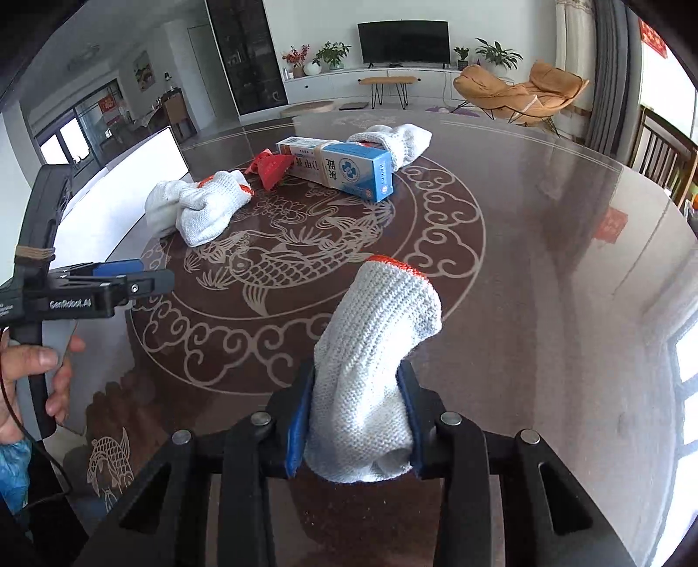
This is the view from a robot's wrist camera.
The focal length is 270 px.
The camera is separated from point (x=453, y=219) by 7.3 inches.
The camera is separated from point (x=386, y=174) by 7.5 inches.
The camera is separated from point (x=458, y=84) by 45.9 inches.
The camera is separated from point (x=127, y=293) by 5.2 inches.
